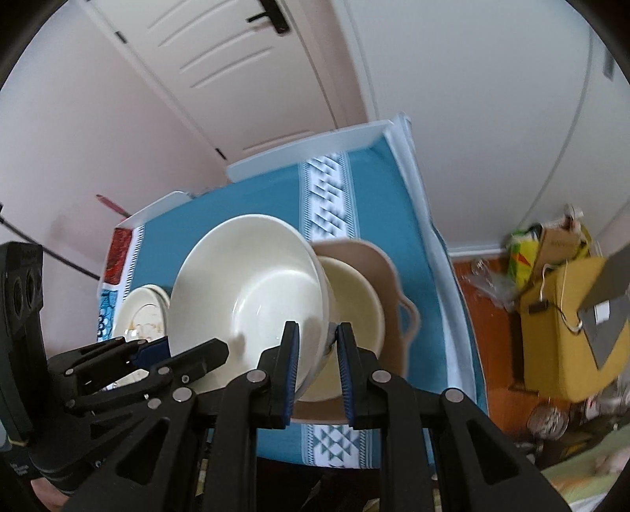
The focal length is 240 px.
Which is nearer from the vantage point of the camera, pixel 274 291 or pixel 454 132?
pixel 274 291

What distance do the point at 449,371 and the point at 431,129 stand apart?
0.48 metres

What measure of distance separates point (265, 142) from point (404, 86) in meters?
1.25

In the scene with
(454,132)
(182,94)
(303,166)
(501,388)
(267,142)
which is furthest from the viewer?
(267,142)

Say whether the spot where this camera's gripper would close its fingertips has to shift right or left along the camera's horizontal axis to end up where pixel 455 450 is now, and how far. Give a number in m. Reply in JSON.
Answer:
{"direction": "right", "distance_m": 0.037}

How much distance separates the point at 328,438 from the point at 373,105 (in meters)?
0.54

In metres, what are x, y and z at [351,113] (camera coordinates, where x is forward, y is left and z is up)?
(1.180, -0.213, 0.882)

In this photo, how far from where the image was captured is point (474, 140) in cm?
42.0

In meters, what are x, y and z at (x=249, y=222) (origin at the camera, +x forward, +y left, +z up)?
(0.142, 0.040, 0.027)

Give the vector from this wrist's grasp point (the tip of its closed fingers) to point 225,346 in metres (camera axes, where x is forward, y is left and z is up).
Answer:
(0.028, 0.064, -0.020)

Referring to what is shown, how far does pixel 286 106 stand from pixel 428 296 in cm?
133.6

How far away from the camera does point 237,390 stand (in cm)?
6.7

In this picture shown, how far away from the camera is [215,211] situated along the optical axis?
38.2 cm

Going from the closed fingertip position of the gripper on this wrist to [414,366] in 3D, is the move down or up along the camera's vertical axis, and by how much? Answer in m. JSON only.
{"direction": "down", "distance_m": 0.058}

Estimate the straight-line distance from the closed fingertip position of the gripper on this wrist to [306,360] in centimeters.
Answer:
2.4

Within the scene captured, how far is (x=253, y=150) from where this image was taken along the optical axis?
1.45m

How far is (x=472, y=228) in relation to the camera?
750 mm

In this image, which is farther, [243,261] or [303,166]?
[303,166]

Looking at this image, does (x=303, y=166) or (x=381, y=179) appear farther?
(x=303, y=166)

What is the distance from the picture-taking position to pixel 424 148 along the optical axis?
1.582ft

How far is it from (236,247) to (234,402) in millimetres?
116

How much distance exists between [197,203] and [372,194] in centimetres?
32.1

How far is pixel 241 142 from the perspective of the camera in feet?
4.56

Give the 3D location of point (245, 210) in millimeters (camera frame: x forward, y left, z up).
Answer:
(356, 106, 87)

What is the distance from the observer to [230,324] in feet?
0.57

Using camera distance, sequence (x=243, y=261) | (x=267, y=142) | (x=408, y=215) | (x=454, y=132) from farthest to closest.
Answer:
(x=267, y=142)
(x=454, y=132)
(x=408, y=215)
(x=243, y=261)

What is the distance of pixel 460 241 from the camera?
843mm
